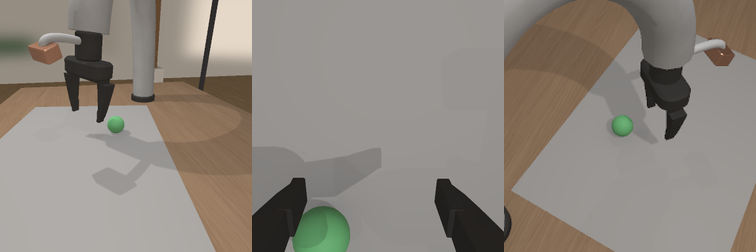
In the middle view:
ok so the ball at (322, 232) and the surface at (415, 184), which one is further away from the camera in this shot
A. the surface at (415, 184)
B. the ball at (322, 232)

A

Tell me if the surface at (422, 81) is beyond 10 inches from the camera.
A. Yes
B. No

B

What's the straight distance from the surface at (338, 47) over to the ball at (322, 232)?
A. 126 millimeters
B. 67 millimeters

A

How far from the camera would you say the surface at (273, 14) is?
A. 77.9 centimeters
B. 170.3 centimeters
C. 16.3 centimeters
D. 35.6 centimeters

C

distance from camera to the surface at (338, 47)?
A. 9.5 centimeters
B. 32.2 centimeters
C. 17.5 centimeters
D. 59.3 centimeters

C

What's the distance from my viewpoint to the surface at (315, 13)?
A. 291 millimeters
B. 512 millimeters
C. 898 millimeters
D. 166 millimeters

D

